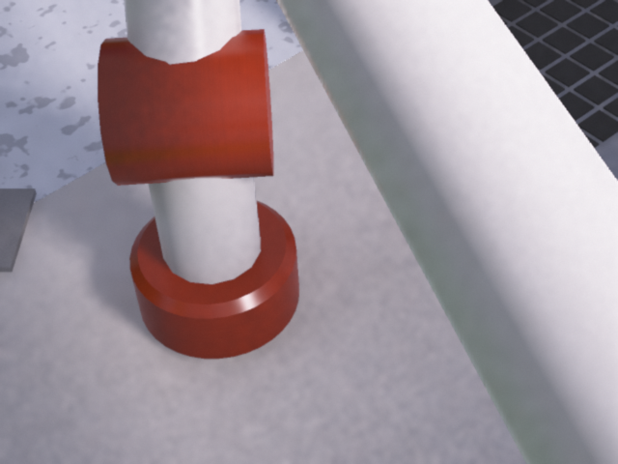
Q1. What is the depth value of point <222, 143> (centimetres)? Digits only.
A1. 38.3

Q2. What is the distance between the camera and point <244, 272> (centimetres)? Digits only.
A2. 44.9

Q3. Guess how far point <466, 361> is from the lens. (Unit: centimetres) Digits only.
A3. 45.7

